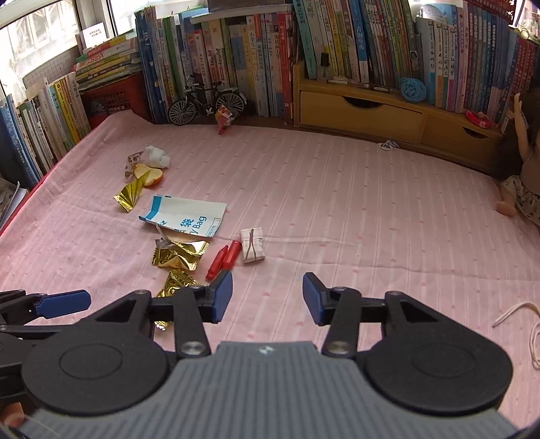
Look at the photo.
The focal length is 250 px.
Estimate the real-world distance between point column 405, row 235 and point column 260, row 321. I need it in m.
0.208
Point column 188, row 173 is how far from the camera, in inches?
15.7
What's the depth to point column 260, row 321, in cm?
23.6
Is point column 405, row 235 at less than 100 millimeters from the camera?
Nope
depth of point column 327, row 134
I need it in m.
0.462
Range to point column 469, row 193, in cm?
32.9
